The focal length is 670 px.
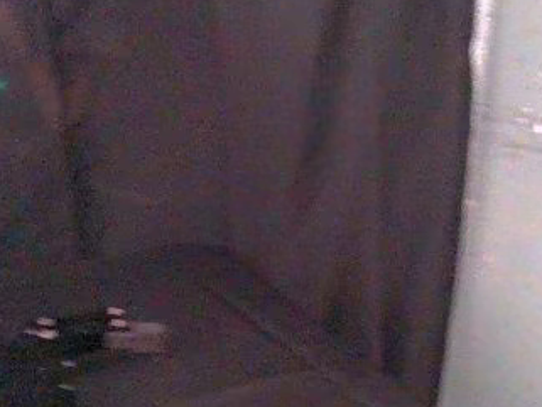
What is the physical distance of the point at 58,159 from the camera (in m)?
0.775

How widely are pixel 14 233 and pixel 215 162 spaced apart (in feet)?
0.835

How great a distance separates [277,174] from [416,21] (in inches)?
9.82

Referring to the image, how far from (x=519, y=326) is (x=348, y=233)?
248 mm

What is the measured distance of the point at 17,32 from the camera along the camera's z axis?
713 millimetres

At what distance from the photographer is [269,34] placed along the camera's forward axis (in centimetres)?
80.3

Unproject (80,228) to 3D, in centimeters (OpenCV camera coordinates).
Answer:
(-23.2, 3.2, 81.2)

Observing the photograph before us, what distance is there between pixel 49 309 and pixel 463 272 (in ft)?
1.754

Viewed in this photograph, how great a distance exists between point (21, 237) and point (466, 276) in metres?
0.573

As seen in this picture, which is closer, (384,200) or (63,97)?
(63,97)

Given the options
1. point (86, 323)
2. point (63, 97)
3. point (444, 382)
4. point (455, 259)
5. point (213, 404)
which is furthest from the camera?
point (444, 382)

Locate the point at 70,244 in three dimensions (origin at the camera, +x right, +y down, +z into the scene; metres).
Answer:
(-0.245, 0.050, 0.812)

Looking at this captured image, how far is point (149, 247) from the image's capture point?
0.856 meters

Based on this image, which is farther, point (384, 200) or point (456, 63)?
point (384, 200)

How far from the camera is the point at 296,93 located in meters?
0.829

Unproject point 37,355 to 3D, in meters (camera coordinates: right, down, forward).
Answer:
(-0.131, 0.086, 0.370)

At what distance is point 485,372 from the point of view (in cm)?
88.4

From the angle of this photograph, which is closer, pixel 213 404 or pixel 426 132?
pixel 213 404

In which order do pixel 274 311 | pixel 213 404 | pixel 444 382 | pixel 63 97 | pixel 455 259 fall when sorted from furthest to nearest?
pixel 444 382, pixel 455 259, pixel 63 97, pixel 274 311, pixel 213 404

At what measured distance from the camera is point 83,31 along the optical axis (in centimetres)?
74.1

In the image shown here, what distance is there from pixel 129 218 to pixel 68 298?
0.147 m

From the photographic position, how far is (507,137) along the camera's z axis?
31.96 inches

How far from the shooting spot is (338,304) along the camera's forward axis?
0.919 m
